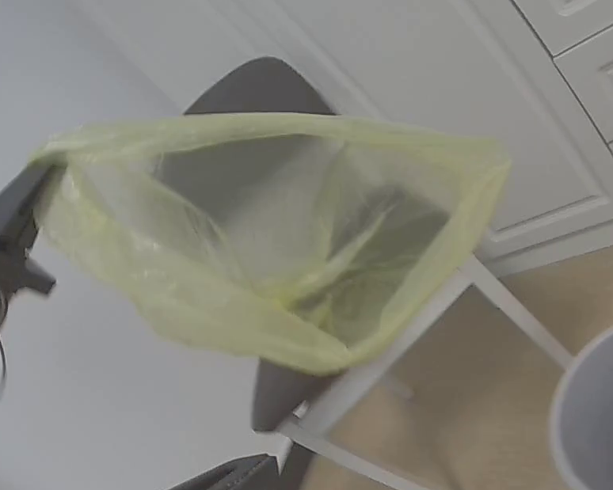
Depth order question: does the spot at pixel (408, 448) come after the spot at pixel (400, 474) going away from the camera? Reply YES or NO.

YES.

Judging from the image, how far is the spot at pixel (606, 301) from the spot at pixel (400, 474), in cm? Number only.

51.5

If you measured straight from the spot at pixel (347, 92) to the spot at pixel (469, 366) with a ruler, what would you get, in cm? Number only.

66.1

